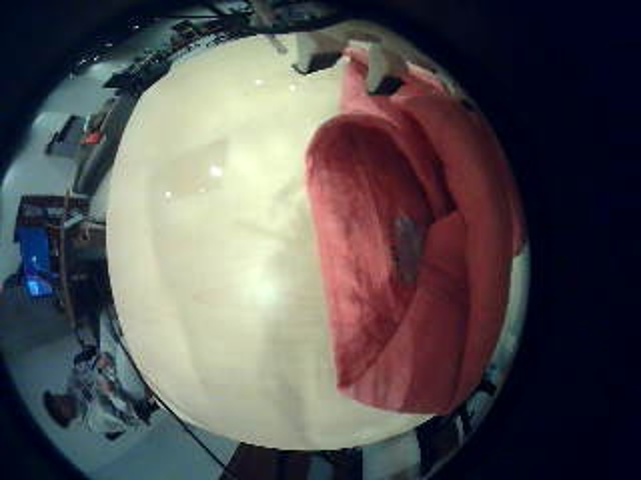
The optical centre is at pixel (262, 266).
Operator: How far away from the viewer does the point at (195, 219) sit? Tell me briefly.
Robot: About 0.110 m.
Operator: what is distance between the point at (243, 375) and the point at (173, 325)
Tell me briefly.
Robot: 0.082 m
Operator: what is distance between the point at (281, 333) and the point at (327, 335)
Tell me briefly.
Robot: Best guess: 0.031 m.
